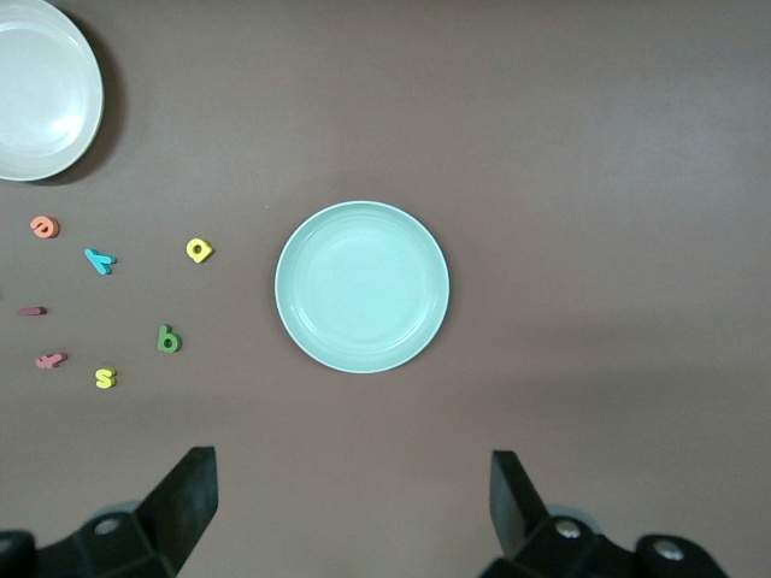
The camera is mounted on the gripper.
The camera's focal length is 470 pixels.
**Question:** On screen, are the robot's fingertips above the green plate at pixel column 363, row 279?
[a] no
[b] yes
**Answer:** a

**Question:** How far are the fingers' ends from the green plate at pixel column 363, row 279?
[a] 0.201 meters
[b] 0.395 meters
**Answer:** b

